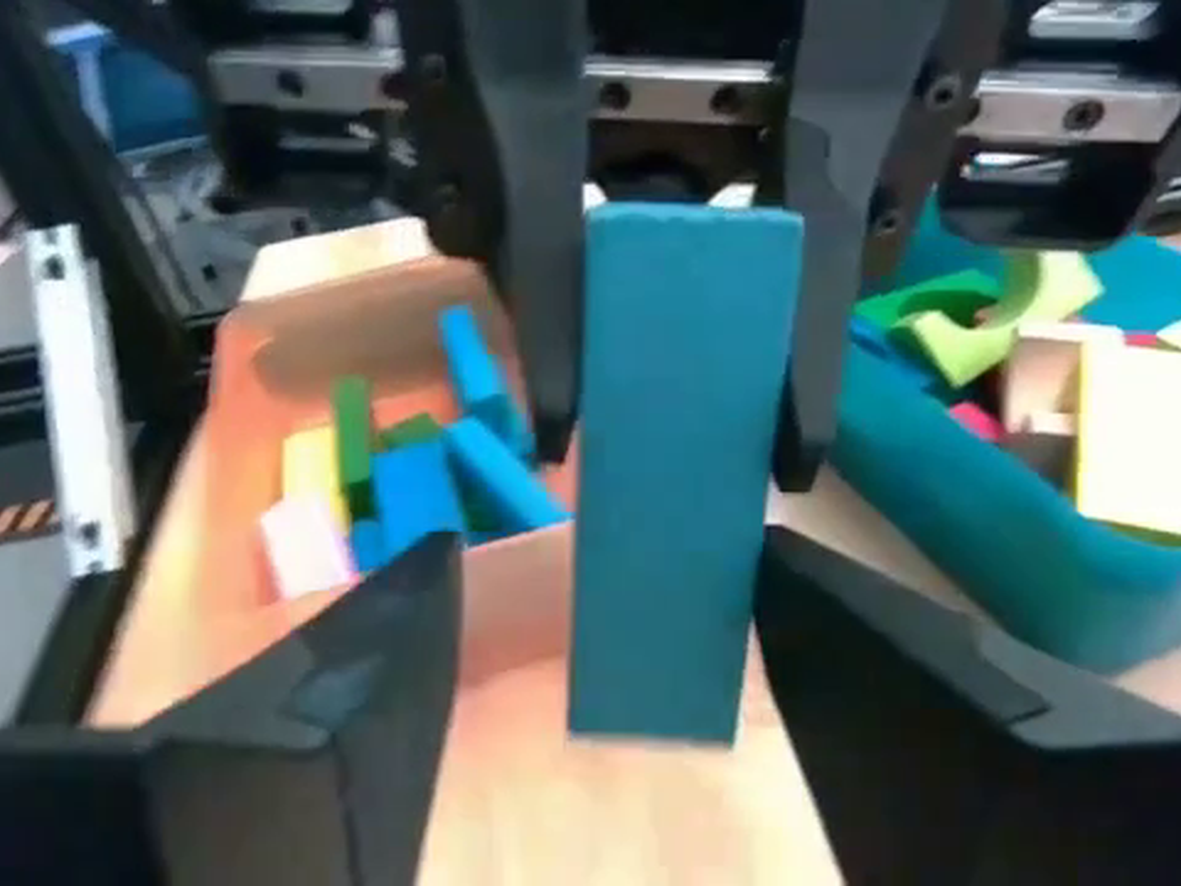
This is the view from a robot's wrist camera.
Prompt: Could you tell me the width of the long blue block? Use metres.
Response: 0.023 metres.

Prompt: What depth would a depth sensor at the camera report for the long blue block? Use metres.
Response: 0.100 metres.

